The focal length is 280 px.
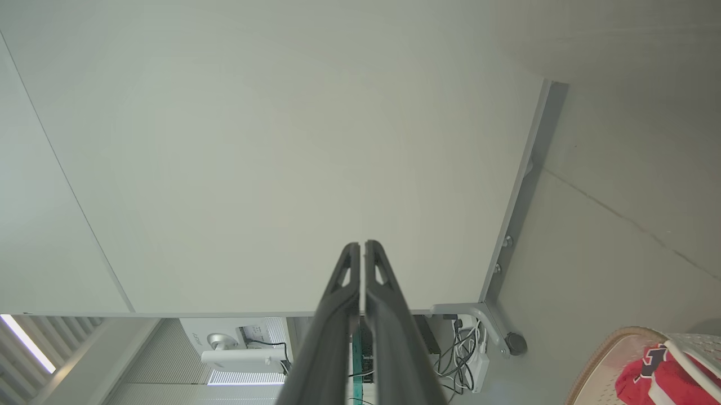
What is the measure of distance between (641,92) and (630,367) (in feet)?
1.386

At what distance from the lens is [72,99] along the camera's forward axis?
1.809ft

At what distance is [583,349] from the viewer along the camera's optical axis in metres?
0.556

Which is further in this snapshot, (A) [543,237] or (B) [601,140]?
(A) [543,237]

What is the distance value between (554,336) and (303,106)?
778mm

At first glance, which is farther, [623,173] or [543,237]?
[543,237]

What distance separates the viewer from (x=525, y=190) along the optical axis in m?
0.755

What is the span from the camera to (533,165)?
0.718m

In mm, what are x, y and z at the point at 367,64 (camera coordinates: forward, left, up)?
(572, -20, 285)

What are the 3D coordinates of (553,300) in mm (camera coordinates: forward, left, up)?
(649, -461, -230)

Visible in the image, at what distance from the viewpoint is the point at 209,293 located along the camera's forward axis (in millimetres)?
800

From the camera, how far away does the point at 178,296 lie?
0.796 meters

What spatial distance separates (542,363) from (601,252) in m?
0.346

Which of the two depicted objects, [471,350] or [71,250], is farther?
[471,350]

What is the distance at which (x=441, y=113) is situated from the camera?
0.626 metres

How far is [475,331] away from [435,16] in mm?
1006

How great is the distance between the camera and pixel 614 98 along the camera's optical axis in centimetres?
48.6
